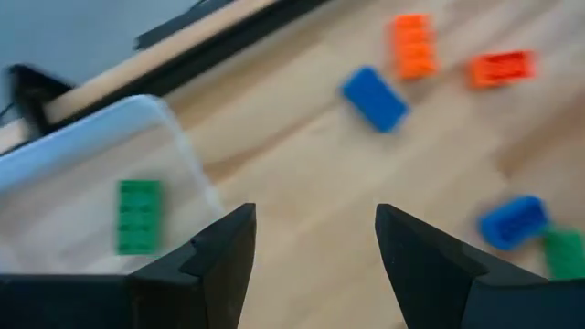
[request] For alignment with the blue block at column 375, row 100, would you move the gripper left or right? Use a full sentence.
[reply] The blue block at column 375, row 100 lies to the gripper's right.
[request] If we only count the gripper's forward direction, how far is the blue block at column 375, row 100 from the fingertips in centimetres? Use a full sentence.
[reply] Along the tool axis, the blue block at column 375, row 100 sits beyond the tool tip by 20.1 cm.
[request] If the gripper moves 30 cm in the direction it points, is it still short of the green block at column 139, row 192, or not? Answer yes or no.
[reply] no
[request] Identify whether the green block at column 139, row 192 is left or right of the gripper in the image. Use a full sentence.
[reply] To line up with the green block at column 139, row 192, the gripper must shift left.
